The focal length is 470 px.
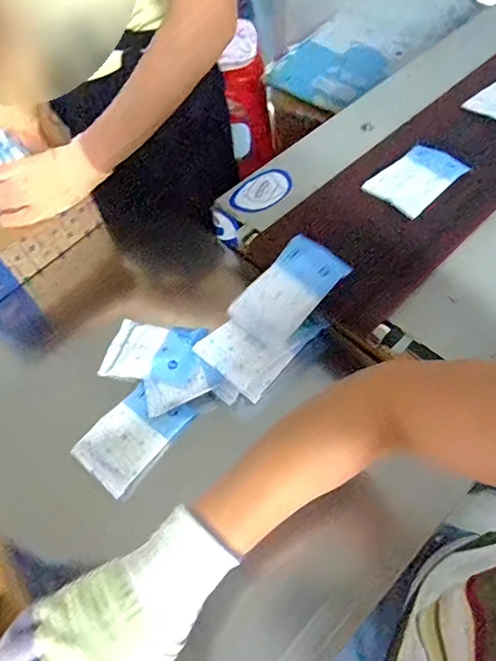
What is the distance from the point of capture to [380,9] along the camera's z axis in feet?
3.712

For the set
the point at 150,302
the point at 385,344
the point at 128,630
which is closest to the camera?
the point at 128,630

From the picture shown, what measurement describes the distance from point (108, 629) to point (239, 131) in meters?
1.553

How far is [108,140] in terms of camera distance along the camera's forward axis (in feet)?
1.911

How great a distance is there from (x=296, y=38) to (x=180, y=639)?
1673mm

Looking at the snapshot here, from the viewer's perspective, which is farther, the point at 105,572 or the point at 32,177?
the point at 32,177

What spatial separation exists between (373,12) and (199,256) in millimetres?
809

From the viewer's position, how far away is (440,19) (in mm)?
1069

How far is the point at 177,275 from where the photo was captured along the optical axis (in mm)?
918

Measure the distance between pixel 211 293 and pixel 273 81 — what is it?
0.664 meters

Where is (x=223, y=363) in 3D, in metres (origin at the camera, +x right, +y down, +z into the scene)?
(-0.029, 0.039, 0.551)

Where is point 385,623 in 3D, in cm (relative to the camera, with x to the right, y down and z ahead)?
(14.8, 31.5, 49.9)

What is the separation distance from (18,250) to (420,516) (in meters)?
0.676

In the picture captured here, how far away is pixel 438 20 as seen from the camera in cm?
107.4

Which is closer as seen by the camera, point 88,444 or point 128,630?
point 128,630

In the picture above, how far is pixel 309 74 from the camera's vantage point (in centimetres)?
119.3

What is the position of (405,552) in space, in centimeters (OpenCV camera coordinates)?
(21.1, 29.6, 62.0)

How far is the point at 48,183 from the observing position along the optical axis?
592 millimetres

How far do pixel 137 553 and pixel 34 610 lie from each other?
72 mm

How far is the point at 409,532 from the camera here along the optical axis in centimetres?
62.3

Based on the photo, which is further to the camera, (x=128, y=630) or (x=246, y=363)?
(x=246, y=363)

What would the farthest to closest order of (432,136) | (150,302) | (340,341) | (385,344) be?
(150,302) > (432,136) > (340,341) > (385,344)

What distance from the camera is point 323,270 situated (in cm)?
55.4
